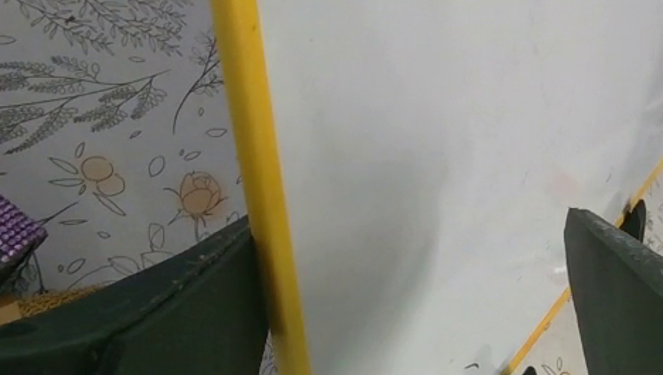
In terms of distance from the camera, does point (94, 149) exceed point (403, 344)?
A. No
B. Yes
-> B
Which is the more faraway one, point (590, 104) or point (422, 235)?
A. point (422, 235)
B. point (590, 104)
-> B
I want to know how far point (129, 215) is from the camera.
A. 6.0cm
B. 12.1cm
C. 3.0cm
D. 24.2cm
-> D
From where this photo was taken, how far away is point (145, 255)?
A. 200.9cm
B. 98.7cm
C. 48.5cm
D. 23.9cm
-> D
I'm checking: point (591, 10) further than 30cm from the camera?
A. No
B. Yes
-> A
